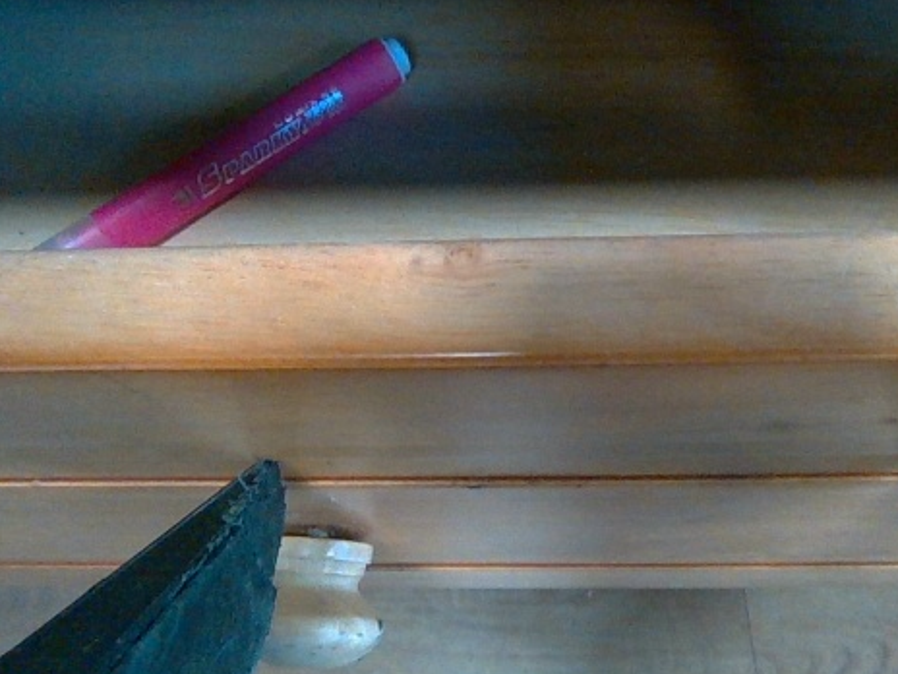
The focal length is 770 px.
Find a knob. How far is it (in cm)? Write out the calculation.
Position in the image: (326, 601)
Edges: (319, 666), (337, 540)
Size in the image = √((337 − 319)² + (666 − 540)²) = 127 px
Real size ≈ 1.7 cm
Depth = focal length × real size ÷ size in the image = 770 × 1.7 ÷ 127 = 10.3 cm
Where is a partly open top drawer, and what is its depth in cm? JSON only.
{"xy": [484, 306], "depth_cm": 7.5}
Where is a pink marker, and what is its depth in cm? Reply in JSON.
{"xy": [225, 163], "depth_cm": 21.5}
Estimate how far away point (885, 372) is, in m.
0.080
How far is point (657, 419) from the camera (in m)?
0.085
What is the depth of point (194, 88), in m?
0.239
